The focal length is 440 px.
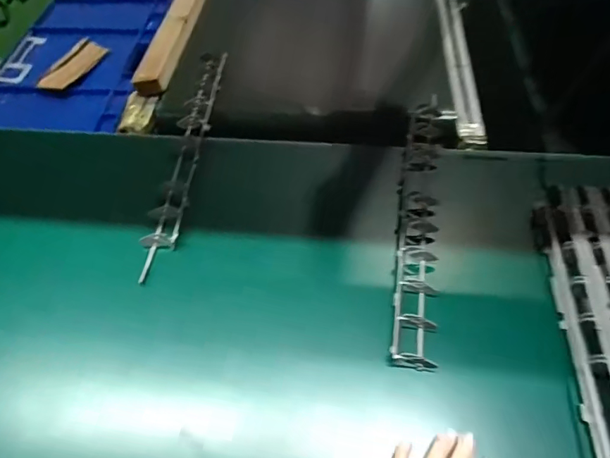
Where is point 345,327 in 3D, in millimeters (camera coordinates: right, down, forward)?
(51, 125, 560)

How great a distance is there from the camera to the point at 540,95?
196.3cm

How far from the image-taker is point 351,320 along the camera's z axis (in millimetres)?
560

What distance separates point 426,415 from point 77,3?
49.50 inches

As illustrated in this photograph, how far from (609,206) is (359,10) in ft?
1.93

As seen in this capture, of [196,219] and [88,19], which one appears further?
[88,19]

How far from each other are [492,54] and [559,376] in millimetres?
2116

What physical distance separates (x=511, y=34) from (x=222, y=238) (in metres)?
2.06

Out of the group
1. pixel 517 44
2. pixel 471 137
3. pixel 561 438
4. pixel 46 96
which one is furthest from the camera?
pixel 517 44

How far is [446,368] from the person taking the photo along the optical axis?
1.692 ft

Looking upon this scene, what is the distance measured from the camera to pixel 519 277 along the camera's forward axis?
21.03 inches

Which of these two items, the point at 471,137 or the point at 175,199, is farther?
the point at 471,137

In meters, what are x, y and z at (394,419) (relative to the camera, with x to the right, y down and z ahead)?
(0.103, 0.219, 0.509)

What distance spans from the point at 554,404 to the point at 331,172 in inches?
15.47

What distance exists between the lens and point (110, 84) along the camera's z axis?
89.2 cm

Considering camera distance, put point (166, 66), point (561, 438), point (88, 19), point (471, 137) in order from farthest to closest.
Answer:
1. point (88, 19)
2. point (166, 66)
3. point (471, 137)
4. point (561, 438)

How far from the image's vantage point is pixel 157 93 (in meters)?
0.79

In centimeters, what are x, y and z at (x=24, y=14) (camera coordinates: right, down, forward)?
(-71.5, -54.7, 112.6)

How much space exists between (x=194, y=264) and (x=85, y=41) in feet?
2.18

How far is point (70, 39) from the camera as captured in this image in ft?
3.24

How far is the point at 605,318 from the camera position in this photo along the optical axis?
47.2 centimetres

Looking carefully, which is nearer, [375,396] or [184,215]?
[375,396]

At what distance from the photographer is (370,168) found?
638 mm
